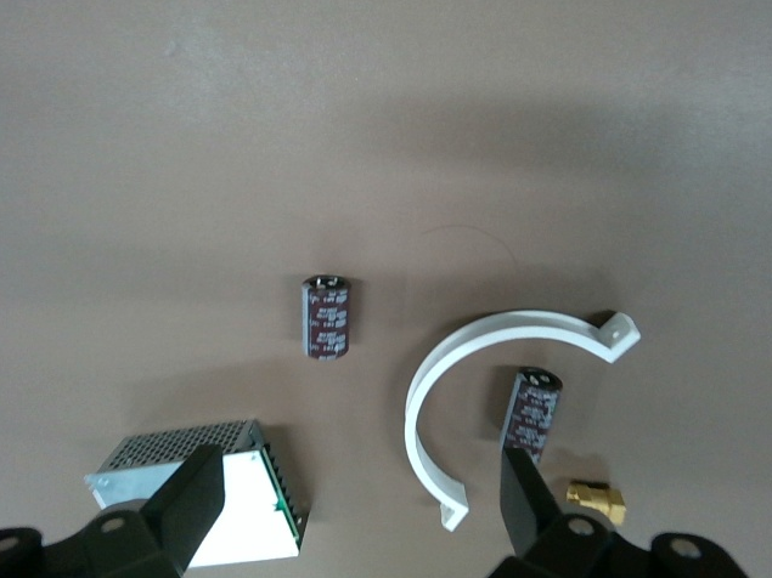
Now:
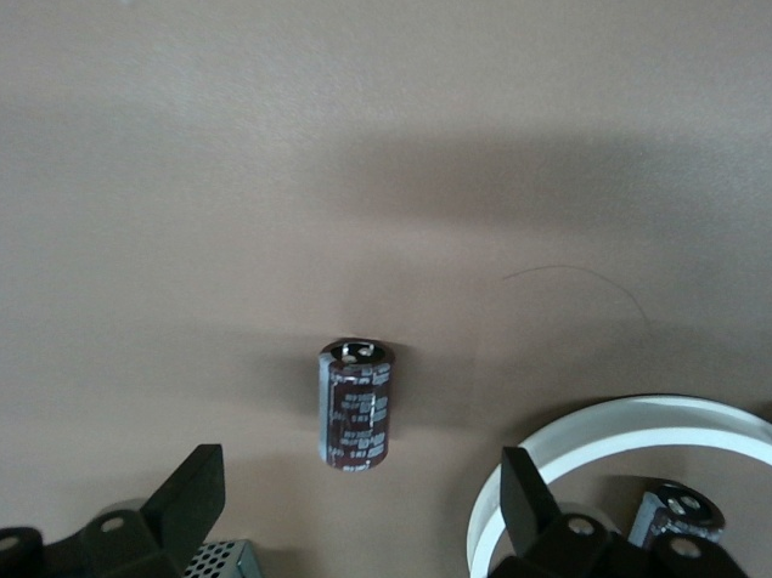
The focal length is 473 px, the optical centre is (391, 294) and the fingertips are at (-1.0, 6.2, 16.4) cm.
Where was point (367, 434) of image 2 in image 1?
[334, 334]
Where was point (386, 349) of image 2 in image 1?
[345, 281]
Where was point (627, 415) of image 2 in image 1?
[502, 322]
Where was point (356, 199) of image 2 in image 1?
[331, 168]
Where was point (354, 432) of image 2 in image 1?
[325, 333]
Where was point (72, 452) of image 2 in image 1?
[128, 361]
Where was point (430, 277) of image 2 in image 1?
[374, 233]
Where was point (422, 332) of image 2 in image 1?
[370, 270]
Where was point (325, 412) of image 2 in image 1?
[306, 321]
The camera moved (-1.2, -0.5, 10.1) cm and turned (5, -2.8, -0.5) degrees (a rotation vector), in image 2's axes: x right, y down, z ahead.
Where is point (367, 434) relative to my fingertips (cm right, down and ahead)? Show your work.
Match in image 1: (334, 334)
Lens distortion: small
Corrected for the turn = (334, 334) rotated by (-5, 2.8, 0.5) degrees = (356, 375)
Parallax in y = 375 - 434 = -59 px
Pixels from centre = 375 - 294 = 81 px
Depth = (focal length × move down - pixels from centre × move ahead) / parallax = (473 × (-0.5) - 81 × 10.1) / (-59) = (-236.5 - 818.1) / (-59) = -1054.6 / (-59) = 17.9 cm
Right of the camera = (x - centre x) × depth / focal length = (367 - 391) × 17.9 / 473 = -0.9 cm
Down from the camera = (y - centre y) × depth / focal length = (434 - 294) × 17.9 / 473 = 5.3 cm
Offset = (right, down, depth) - fingertips = (-0.9, 5.3, 17.9) - (-1.0, 6.2, 16.4) = (0.1, -0.9, 1.5) cm
If I closed now, would that point be between the fingertips? maybe
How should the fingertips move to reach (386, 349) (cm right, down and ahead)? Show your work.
Match in image 1: (345, 281)
Lens distortion: small
Corrected for the turn = (345, 281) rotated by (-5, 2.8, 0.5) degrees = (368, 322)
Parallax in y = 322 - 349 = -27 px
Pixels from centre = 322 - 294 = 28 px
Depth = (focal length × move down - pixels from centre × move ahead) / parallax = (473 × (-0.5) - 28 × 10.1) / (-27) = (-236.5 - 282.8) / (-27) = -519.3 / (-27) = 19.2 cm
Right of the camera = (x - centre x) × depth / focal length = (386 - 391) × 19.2 / 473 = -0.2 cm
Down from the camera = (y - centre y) × depth / focal length = (349 - 294) × 19.2 / 473 = 2.2 cm
Offset = (right, down, depth) - fingertips = (-0.2, 2.2, 19.2) - (-1.0, 6.2, 16.4) = (0.8, -4.0, 2.8) cm
If I closed now, would that point be between the fingertips? no
